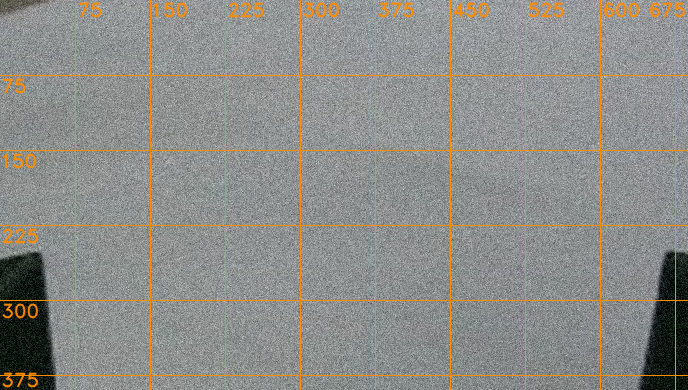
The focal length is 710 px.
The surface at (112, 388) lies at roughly 213 millimeters from the camera.
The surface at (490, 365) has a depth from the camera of 215 millimeters.
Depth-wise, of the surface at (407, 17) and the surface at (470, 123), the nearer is the surface at (470, 123).
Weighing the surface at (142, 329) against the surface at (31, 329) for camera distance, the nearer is the surface at (31, 329).
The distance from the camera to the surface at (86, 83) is 360 millimeters.
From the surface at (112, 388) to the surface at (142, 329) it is 24 millimeters.
